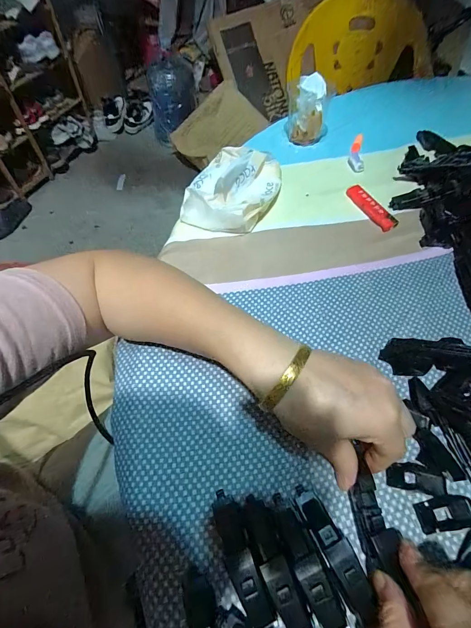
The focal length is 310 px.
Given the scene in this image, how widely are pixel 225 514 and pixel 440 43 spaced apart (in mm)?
2474

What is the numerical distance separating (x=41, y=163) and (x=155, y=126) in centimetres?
88.1

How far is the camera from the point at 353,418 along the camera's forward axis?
0.605 ft

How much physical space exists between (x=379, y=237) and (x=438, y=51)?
213.9cm

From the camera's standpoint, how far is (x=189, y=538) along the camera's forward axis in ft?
0.716

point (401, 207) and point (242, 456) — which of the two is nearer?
point (242, 456)

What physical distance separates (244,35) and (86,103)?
1108 mm

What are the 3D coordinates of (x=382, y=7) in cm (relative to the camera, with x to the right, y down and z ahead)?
(52.9, -110.0, 110.7)

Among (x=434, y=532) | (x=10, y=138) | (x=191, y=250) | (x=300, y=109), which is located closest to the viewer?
(x=434, y=532)

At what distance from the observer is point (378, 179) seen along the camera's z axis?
0.445m

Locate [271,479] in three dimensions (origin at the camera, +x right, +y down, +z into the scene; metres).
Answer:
(0.028, 0.127, 0.236)

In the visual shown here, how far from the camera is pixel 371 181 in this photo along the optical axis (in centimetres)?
44.3

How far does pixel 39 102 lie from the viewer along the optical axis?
181.9cm

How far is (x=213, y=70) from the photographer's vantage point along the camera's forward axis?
2184mm

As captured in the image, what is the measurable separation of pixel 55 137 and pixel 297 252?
2.206 m

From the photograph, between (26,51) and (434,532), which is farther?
(26,51)

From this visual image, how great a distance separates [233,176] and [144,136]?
241.7 cm

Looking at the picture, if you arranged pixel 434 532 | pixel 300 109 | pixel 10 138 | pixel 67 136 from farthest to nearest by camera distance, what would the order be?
pixel 67 136
pixel 10 138
pixel 300 109
pixel 434 532

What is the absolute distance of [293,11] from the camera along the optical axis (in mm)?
1807

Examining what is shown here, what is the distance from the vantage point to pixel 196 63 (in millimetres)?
2110

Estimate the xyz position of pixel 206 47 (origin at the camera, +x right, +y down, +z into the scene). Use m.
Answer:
(-0.192, -1.778, 2.060)

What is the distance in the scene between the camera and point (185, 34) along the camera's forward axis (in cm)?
201.3
